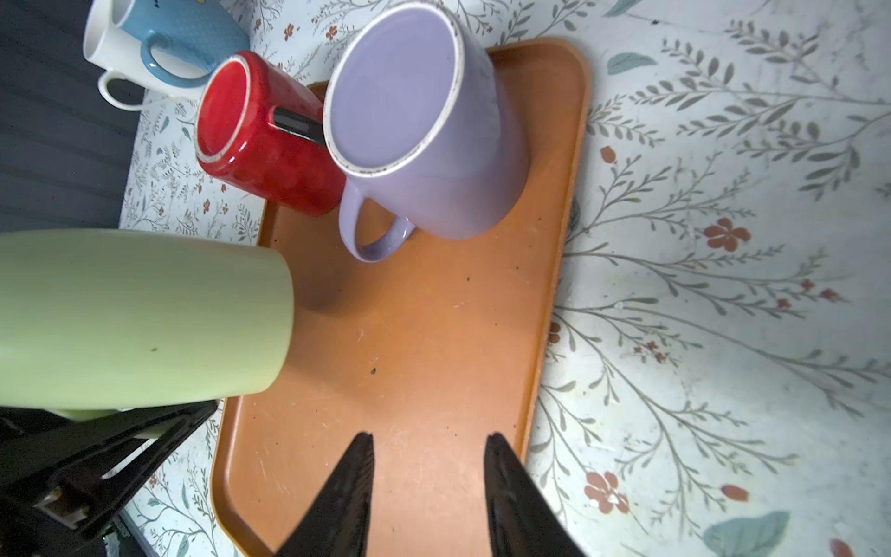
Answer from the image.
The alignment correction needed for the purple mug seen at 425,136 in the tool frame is 0.0 centimetres left and 7.7 centimetres up.
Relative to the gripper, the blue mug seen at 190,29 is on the left.
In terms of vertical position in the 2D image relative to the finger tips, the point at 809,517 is further down.
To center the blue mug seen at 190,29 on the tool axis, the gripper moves 23.9 centimetres left and 15.1 centimetres up.
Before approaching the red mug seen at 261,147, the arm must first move 10.4 centimetres left and 6.4 centimetres up.
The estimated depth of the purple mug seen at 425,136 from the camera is 12.1 centimetres.
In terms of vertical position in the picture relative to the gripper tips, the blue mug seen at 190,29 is further up.
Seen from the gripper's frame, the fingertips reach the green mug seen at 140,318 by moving 12.2 centimetres left, 1.1 centimetres up and 5.0 centimetres forward.
